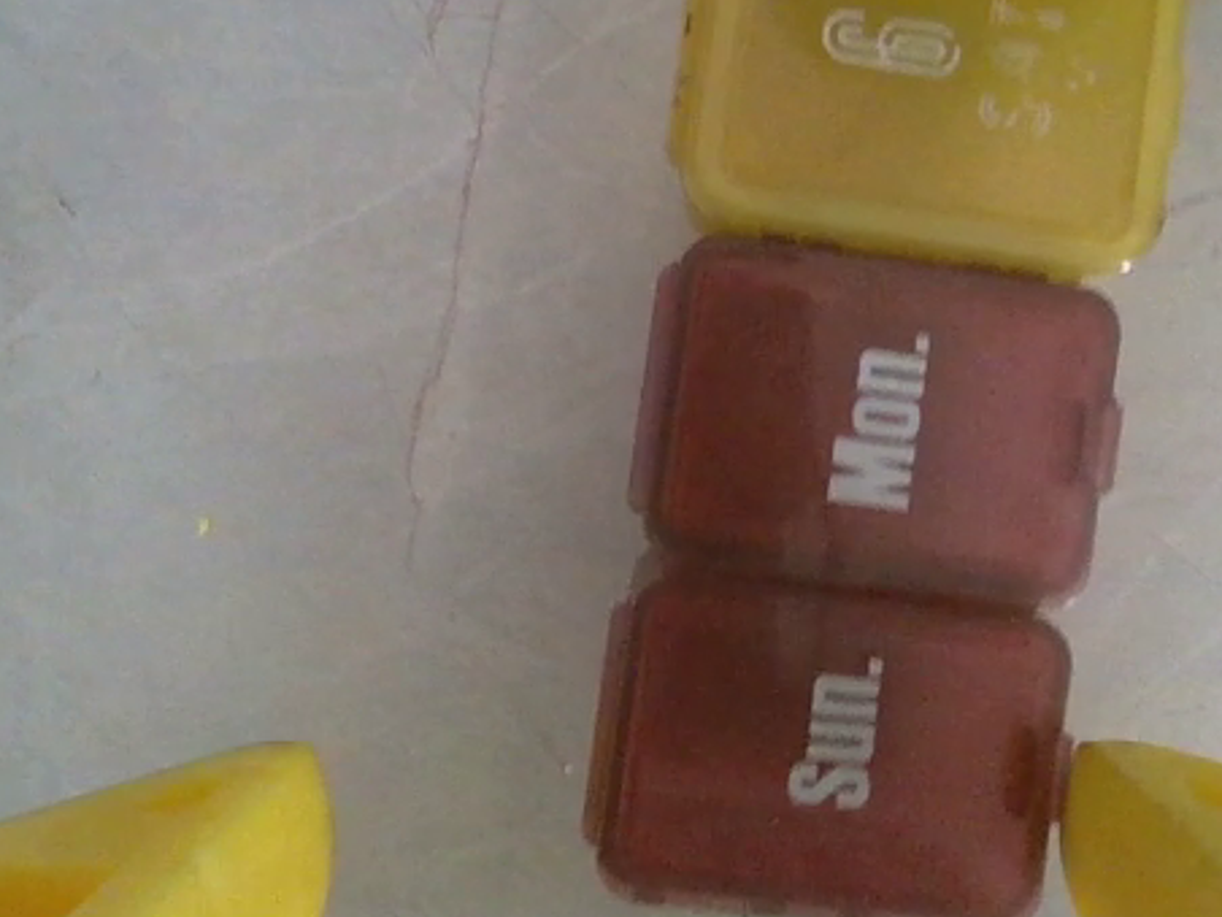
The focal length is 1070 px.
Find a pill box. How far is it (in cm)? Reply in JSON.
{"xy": [861, 420], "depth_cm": 8.7}
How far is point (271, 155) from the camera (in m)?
0.11
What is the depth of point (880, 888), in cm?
9.0
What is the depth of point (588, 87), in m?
0.11
